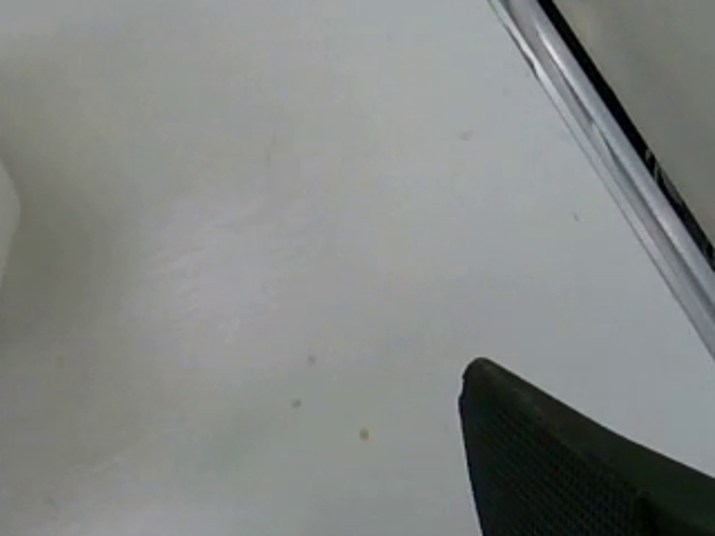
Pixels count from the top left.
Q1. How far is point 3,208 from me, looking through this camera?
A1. roughly 39.2 centimetres

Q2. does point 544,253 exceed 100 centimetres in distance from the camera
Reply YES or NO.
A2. NO

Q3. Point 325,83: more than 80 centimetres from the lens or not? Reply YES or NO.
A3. NO

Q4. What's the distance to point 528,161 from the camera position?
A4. roughly 46.3 centimetres

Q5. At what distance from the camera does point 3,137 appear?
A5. roughly 43.5 centimetres

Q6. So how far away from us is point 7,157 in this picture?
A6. roughly 43.4 centimetres

